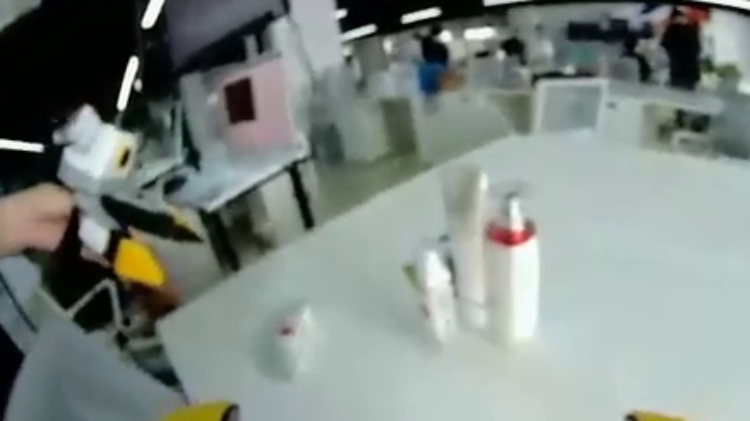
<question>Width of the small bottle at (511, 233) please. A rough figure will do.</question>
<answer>It measures about 2 in.</answer>
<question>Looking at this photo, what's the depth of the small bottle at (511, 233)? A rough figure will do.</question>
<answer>Roughly 12 in.</answer>
